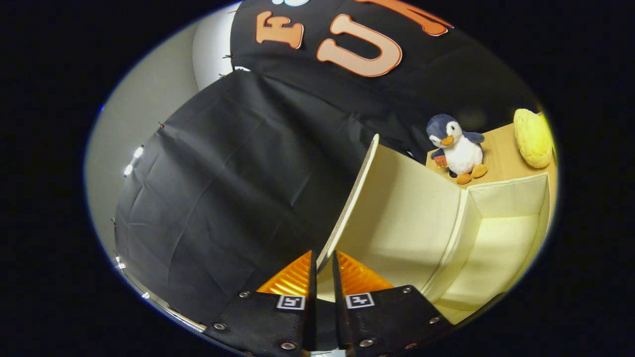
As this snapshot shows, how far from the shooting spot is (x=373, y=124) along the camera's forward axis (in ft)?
2.511

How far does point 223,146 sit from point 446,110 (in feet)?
3.166

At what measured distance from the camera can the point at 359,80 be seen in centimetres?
56.1

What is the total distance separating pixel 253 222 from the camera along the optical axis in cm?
58.0

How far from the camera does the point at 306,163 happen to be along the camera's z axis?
723 millimetres

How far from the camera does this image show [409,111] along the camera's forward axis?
0.584 meters

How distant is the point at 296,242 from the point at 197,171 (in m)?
0.556

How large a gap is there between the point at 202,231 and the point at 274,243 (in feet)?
1.020

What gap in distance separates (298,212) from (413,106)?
0.717 metres

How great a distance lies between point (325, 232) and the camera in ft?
2.183

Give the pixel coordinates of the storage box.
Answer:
[501, 238]

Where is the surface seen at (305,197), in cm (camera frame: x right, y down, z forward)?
(-7.1, 5.8, 68.0)

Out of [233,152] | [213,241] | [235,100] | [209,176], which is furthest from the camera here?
[235,100]

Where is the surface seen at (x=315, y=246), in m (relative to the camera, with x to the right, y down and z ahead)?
(-0.031, 0.292, 0.634)

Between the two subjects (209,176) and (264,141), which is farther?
(264,141)

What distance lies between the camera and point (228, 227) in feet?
1.772

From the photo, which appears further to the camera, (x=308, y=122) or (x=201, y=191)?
(x=308, y=122)

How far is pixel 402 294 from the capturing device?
0.062 meters

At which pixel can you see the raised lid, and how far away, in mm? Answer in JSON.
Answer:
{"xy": [397, 208], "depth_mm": 187}
